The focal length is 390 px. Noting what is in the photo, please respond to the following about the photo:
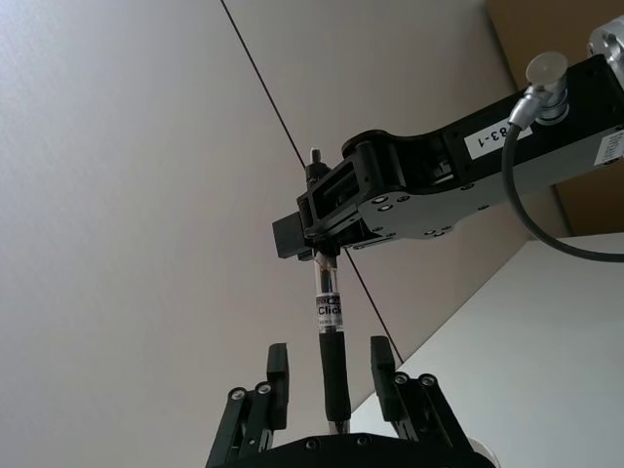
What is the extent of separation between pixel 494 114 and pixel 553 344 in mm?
502

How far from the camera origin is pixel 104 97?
0.464m

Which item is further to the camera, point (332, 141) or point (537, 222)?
point (537, 222)

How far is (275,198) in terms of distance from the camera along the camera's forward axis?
1.836ft

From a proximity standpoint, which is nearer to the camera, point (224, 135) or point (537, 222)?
point (224, 135)

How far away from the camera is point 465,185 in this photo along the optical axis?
0.457ft

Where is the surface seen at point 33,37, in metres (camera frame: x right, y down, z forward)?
(-0.320, -0.218, 0.435)

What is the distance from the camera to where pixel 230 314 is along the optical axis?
508 mm

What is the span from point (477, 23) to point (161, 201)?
2.513 feet

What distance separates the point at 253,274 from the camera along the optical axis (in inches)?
20.88

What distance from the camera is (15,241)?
1.332ft

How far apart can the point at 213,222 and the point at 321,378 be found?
0.274 m

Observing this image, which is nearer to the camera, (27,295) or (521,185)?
(521,185)

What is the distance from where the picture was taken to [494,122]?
13.6cm

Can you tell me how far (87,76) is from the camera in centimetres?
45.7

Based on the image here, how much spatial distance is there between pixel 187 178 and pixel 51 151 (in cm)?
15.2

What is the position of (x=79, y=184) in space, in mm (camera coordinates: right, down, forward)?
(-271, -50, 441)

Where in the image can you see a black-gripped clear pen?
(331, 346)
